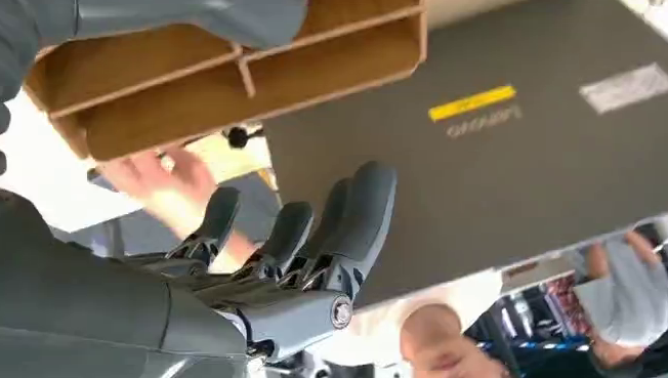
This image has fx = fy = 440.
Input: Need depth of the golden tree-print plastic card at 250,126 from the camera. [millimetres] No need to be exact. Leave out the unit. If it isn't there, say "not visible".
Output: not visible
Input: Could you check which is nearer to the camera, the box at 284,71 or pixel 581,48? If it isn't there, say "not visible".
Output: box at 284,71
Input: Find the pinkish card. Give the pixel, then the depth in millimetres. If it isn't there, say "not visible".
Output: not visible
